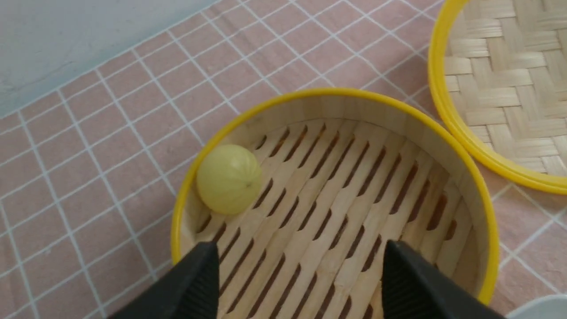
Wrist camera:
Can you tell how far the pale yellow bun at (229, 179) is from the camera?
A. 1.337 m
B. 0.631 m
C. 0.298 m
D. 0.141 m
C
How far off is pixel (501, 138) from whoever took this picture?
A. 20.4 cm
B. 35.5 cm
B
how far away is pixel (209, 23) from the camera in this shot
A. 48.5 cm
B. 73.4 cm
A
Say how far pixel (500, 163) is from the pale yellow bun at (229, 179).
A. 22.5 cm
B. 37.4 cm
A
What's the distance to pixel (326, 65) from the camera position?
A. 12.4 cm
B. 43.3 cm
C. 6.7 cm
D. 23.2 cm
B
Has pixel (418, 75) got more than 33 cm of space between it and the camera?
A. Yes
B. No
A
